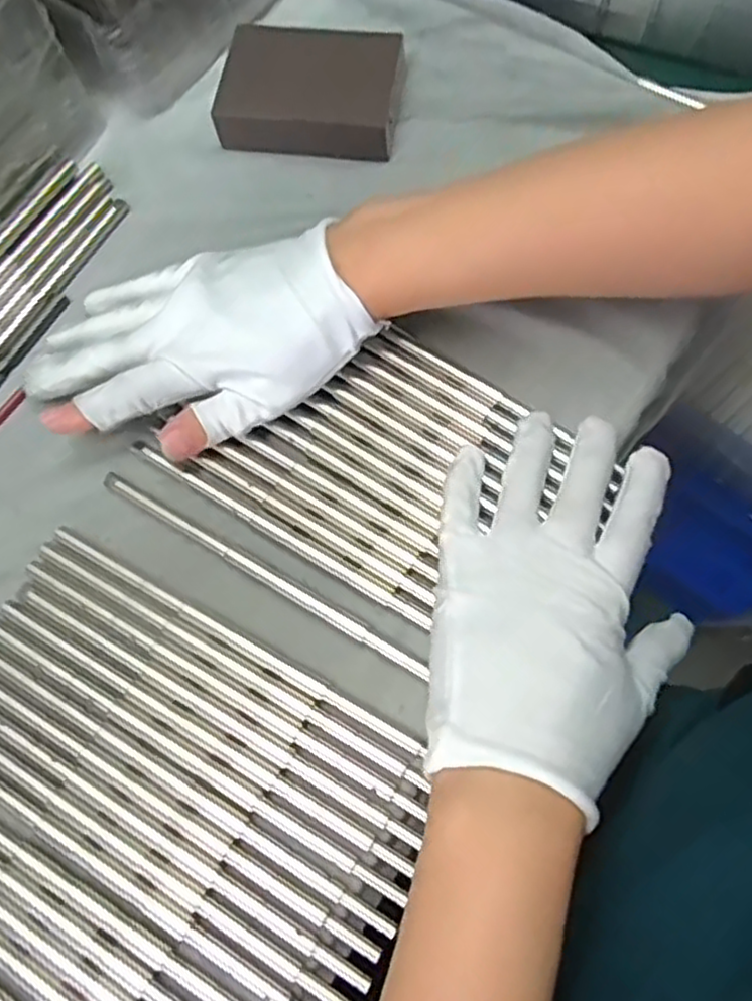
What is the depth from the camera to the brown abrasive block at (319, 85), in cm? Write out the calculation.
Edges: (215, 94), (402, 94)
Physical size across the view ~ 10.6 cm
Apparent size = 402 - 215 = 187 px
Focal length ~ 730 px
Depth = focal length * physical size / apparent size = 730 * 10.6 / 187 = 41.4 cm
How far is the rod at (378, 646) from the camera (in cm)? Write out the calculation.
Edges: (61, 530), (420, 747)
Physical size across the view ~ 18.1 cm
Apparent size = sqrt((420 - 61)**2 + (747 - 530)**2) = 419 px
Depth = focal length * physical size / apparent size = 730 * 18.1 / 419 = 31.5 cm
